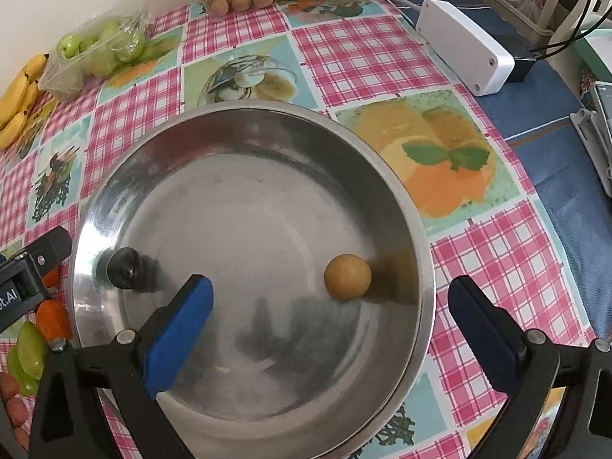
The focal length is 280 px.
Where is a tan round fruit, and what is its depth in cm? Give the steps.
Position in the image: (348, 277)
Edges: (325, 283), (369, 269)
Span in the image = √((369 - 325)² + (283 - 269)²) = 46 px
Actual span ≈ 2.5 cm
Depth = focal length · actual span / span in the image = 280 · 2.5 / 46 = 15.2 cm
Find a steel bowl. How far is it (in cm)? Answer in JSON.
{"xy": [247, 195], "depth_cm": 18.2}
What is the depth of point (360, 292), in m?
0.142
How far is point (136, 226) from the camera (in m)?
0.171
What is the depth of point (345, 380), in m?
0.131
